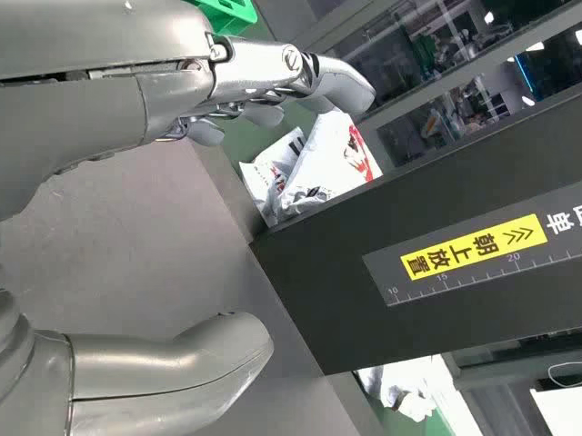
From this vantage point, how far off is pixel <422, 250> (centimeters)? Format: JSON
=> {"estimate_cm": 29.7}
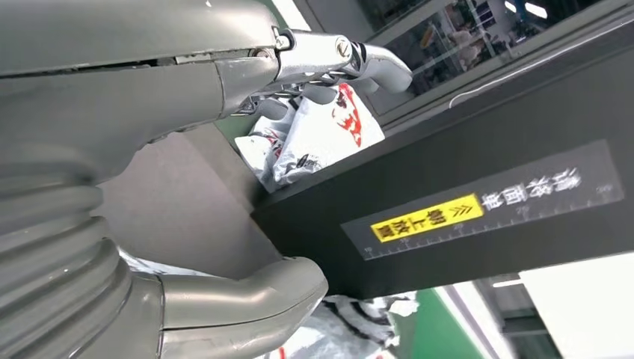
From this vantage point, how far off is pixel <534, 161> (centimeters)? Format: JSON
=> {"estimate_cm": 21.7}
